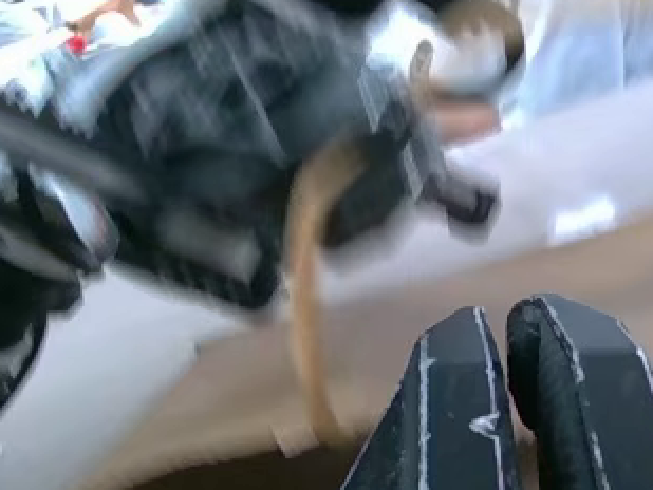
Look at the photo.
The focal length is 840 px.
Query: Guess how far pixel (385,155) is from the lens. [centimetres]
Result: 17.6 cm
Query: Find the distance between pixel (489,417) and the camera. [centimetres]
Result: 6.9 cm
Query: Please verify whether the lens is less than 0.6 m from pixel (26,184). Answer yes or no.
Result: Yes
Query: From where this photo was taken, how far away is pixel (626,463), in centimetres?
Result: 6.3 cm
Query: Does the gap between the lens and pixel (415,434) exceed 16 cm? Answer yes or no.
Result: No
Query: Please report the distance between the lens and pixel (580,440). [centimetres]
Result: 6.6 cm
